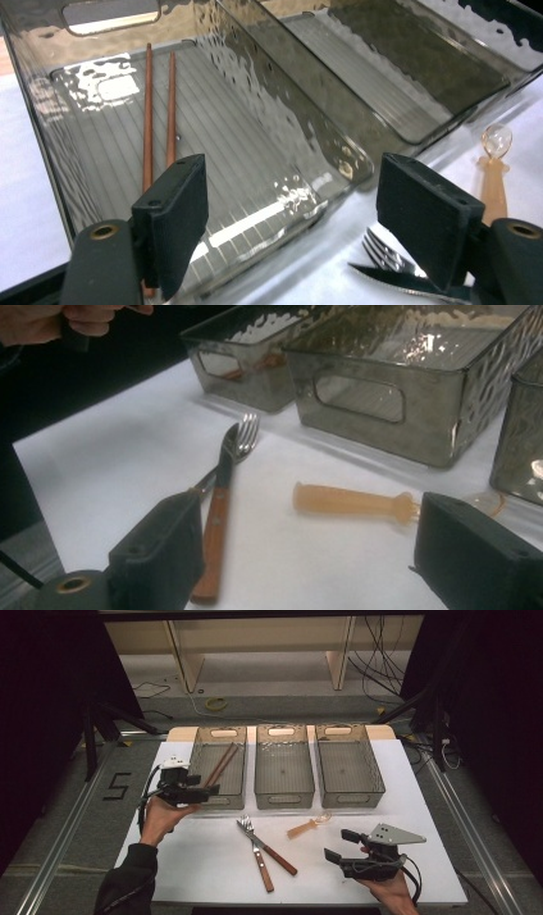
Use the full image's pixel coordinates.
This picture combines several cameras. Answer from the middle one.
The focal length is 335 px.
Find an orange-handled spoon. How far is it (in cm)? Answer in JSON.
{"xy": [353, 502], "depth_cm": 22.5}
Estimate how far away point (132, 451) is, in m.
0.373
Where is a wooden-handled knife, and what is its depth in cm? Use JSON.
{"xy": [212, 539], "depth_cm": 23.0}
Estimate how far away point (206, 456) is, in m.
0.332
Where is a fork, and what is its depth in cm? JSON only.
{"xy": [241, 434], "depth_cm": 33.7}
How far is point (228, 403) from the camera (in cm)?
40.4
